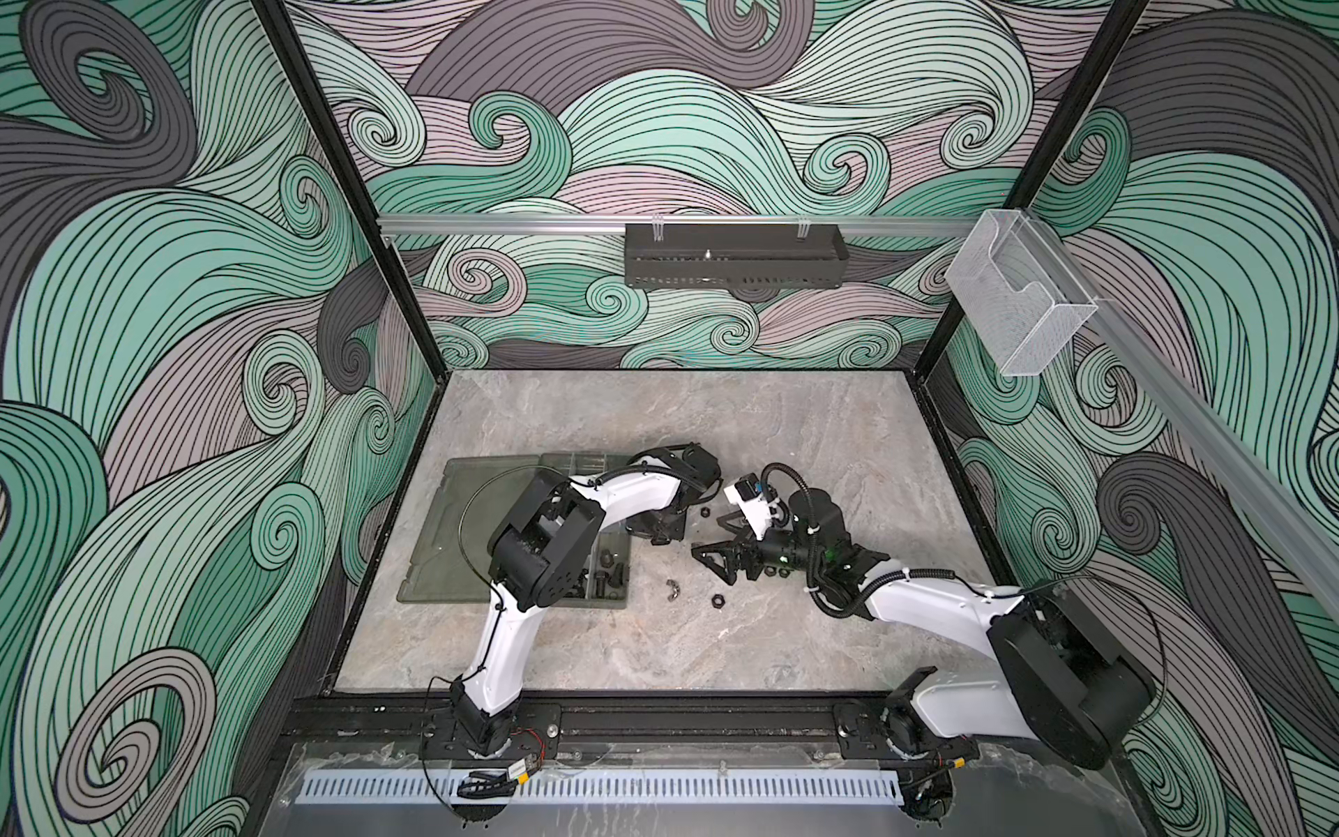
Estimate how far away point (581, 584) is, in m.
0.890
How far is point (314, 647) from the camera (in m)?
0.828
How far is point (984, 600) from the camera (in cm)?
49.7
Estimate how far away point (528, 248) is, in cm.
102.8
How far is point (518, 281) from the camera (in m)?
1.091
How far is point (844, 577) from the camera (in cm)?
64.8
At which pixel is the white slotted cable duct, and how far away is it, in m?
(533, 787), 0.710 m
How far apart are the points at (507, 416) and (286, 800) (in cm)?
71.3
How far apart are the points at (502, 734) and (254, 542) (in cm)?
43.6
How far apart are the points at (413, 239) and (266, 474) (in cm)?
52.2
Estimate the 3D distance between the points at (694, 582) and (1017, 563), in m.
0.618
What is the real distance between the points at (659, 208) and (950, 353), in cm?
74.7
